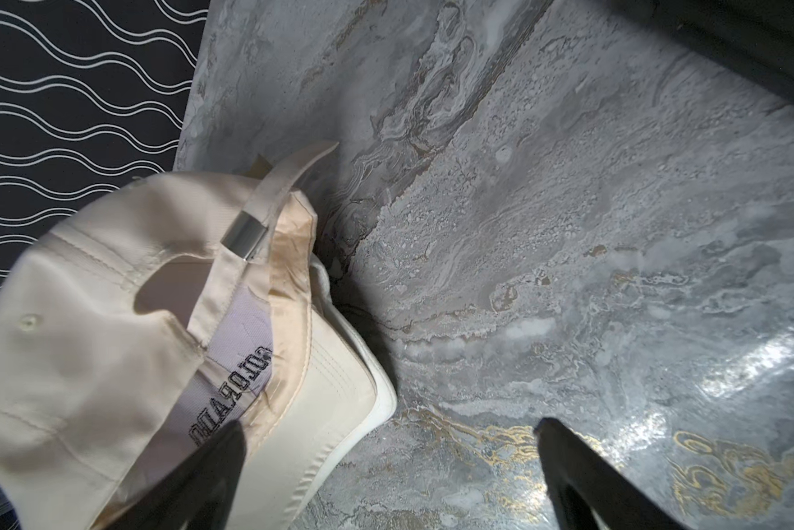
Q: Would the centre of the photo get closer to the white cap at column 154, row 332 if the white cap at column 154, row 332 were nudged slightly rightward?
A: yes
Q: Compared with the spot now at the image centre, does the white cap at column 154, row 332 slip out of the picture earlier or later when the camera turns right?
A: earlier
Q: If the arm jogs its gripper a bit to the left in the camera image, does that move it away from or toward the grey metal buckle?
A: toward
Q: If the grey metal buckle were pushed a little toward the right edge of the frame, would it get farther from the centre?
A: no
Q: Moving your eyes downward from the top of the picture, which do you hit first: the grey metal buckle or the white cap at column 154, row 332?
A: the grey metal buckle
